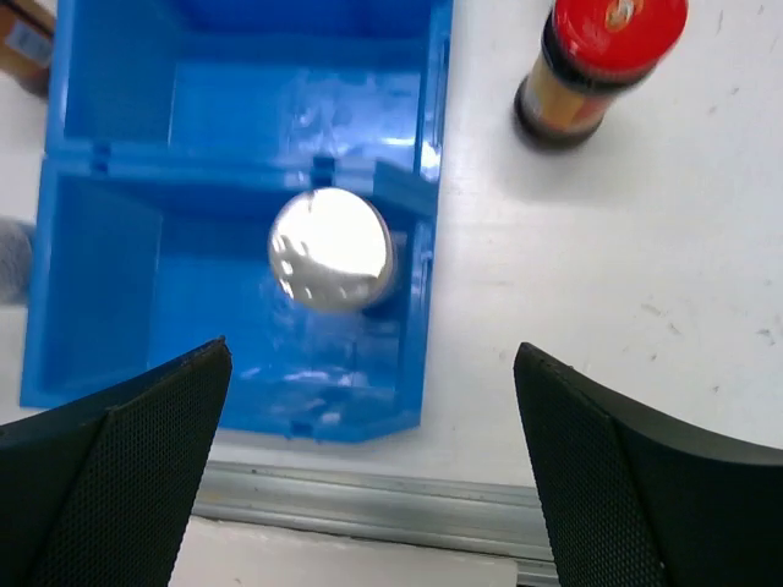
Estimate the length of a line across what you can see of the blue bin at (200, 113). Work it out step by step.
Real size ≈ 24.1 cm
Edges: (40, 193), (434, 224)
Size in pixels = √((434 − 40)² + (224 − 193)²) = 395 px
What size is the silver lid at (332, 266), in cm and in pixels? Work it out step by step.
Real size ≈ 5.9 cm
Edges: (320, 188), (340, 310)
Size in pixels = √((340 − 320)² + (310 − 188)²) = 124 px
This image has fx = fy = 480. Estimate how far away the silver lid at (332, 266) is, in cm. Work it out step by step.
Depth = focal length × real size / size in pixels = 480 × 5.9 / 124 = 22.8 cm
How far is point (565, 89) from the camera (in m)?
0.28
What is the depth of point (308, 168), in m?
0.27
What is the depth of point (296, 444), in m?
0.38
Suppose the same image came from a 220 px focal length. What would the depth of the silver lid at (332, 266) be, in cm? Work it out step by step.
Depth = focal length × real size / size in pixels = 220 × 5.9 / 124 = 10.5 cm
